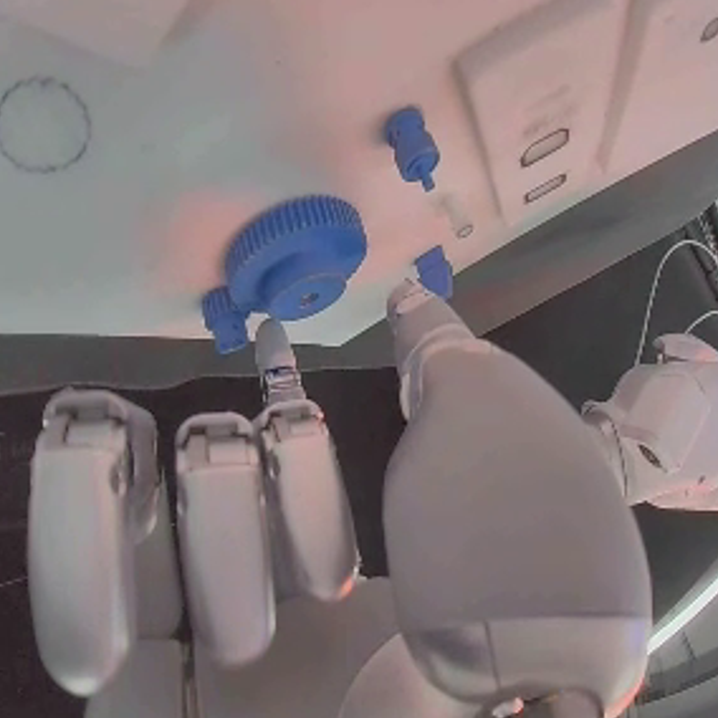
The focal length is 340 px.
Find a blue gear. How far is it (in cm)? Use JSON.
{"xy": [294, 259], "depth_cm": 12.2}
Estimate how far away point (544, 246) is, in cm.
27.4
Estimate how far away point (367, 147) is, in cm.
10.5
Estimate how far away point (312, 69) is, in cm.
7.1
